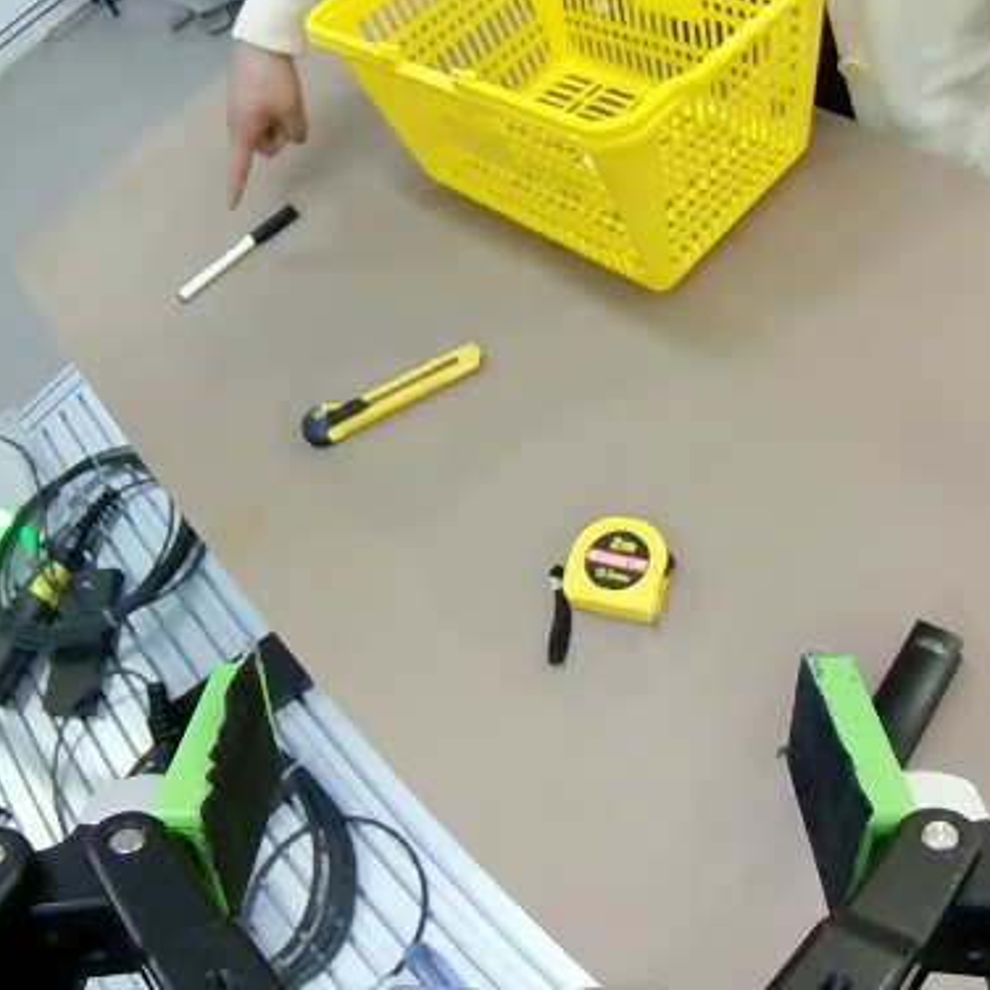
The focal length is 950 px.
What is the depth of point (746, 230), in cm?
70.0
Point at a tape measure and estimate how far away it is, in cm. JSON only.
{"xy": [617, 567], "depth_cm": 54.6}
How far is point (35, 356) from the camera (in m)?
2.46
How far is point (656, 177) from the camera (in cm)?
57.0
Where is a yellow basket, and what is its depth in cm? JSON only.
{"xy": [593, 56], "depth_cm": 85.6}
